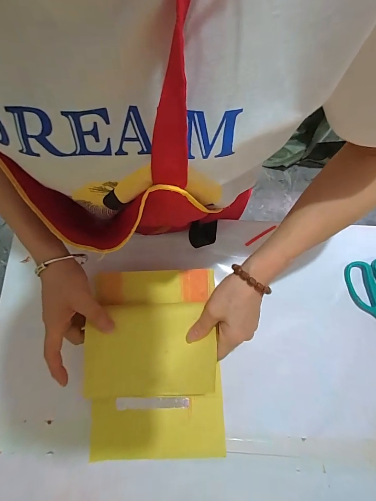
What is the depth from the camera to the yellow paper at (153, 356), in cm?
33.5
